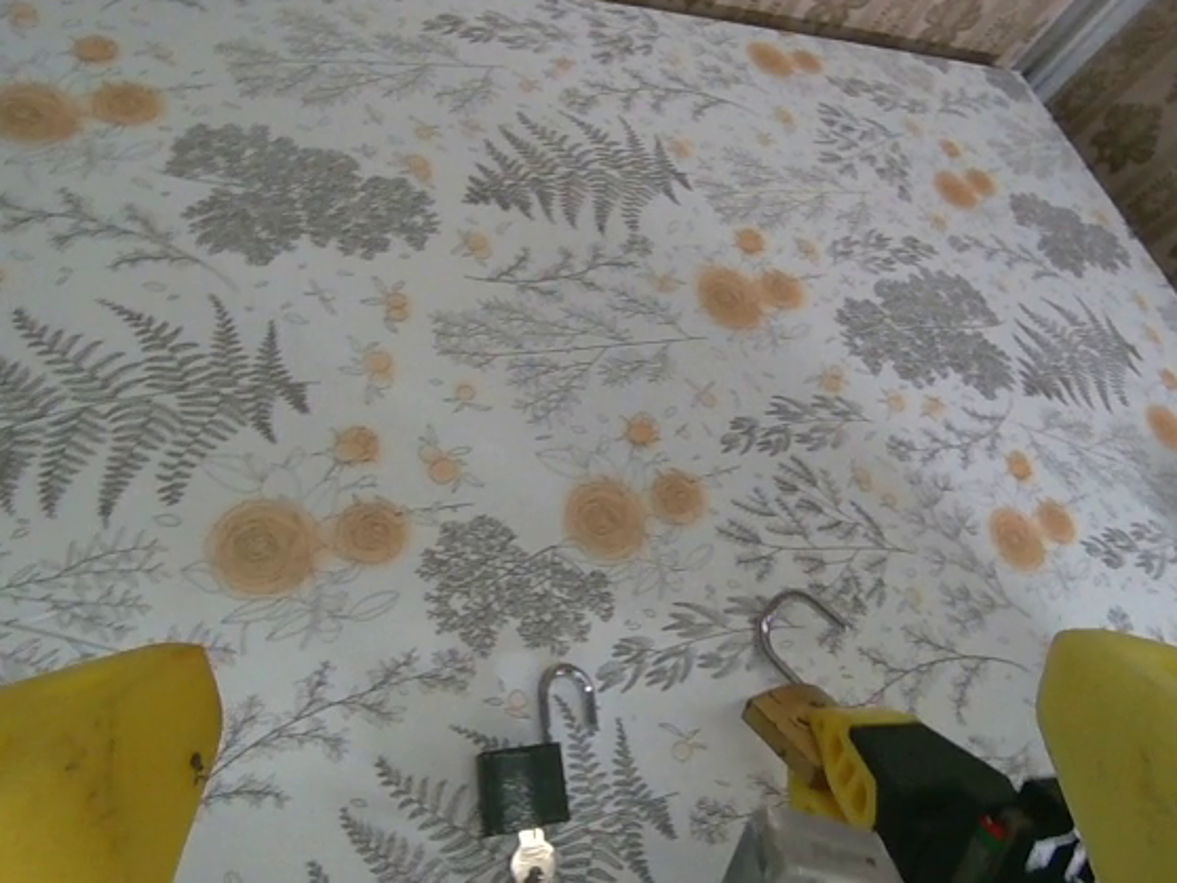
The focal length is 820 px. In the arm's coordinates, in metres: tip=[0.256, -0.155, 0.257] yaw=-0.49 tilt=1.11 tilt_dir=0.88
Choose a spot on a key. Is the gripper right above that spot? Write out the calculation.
Key: pixel (522, 785)
Spot straight below the gripper: (354, 865)
Error right in the picture ≈ 0.054 m
Error up in the picture ≈ 0.026 m
Picture right, in the arm's axes = (cos(yaw), sin(yaw)) = (cos(-0.49), sin(-0.49)) = (0.882, -0.471)
Picture up, in the arm's axes = (-sin(yaw), cos(yaw)) = (0.471, 0.882)
Move = error right · picture right + error up · picture up = 0.054 · (0.882, -0.471) + 0.026 · (0.471, 0.882) = (0.060, -0.003) m
Goal = tip + move = (0.256, -0.155) + (0.060, -0.003) = (0.316, -0.158) m
Length of the move = √(0.060² + (-0.003)²) = 0.060 m
Lined up (within 0.02 m)? 0.060 ≥ 0.02, so no
